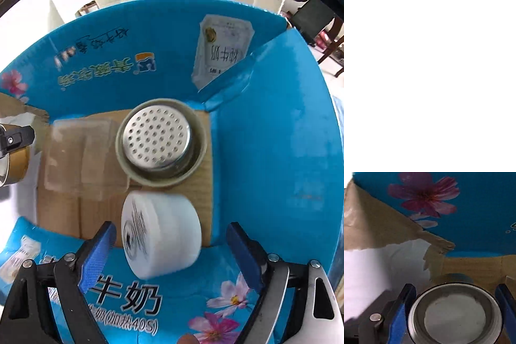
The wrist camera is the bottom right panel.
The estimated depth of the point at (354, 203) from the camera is 3.4 in.
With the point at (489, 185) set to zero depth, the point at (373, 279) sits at 1.3 in.
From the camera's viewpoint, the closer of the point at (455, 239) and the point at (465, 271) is the point at (455, 239).
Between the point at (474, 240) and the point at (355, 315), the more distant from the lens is the point at (474, 240).
